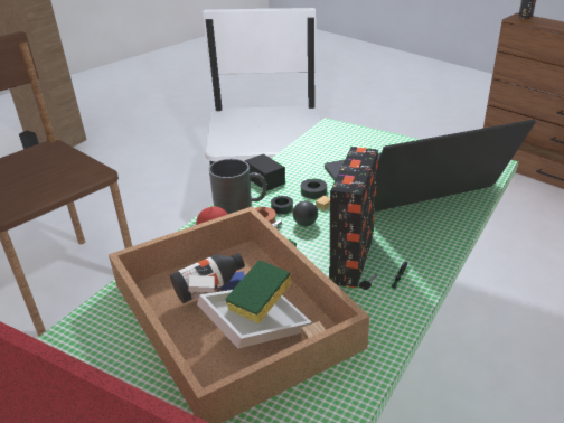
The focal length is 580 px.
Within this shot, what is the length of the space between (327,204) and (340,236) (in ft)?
0.97

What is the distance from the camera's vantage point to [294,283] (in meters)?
1.12

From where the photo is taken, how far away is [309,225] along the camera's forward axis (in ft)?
4.18

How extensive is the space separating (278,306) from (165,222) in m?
1.63

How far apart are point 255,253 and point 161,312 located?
23.6 cm

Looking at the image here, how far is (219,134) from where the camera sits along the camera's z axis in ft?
7.40

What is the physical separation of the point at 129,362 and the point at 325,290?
348 millimetres

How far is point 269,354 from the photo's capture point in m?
0.97

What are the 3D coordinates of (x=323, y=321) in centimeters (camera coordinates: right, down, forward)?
(7.4, 19.7, 103.0)

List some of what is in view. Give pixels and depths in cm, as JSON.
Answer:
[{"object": "box", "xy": [353, 216], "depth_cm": 102.1}, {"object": "ball", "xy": [304, 213], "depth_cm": 125.4}, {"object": "sponge", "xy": [259, 291], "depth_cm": 98.1}, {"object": "mug", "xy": [233, 188], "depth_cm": 128.3}]

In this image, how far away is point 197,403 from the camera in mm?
826

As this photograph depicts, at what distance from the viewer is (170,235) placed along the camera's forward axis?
1.15 m

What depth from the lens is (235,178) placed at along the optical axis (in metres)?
1.27

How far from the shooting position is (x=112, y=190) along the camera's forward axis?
6.704 feet

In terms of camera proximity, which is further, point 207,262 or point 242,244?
point 242,244

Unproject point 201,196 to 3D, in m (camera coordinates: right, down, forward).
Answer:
(-0.371, -0.068, 2.777)
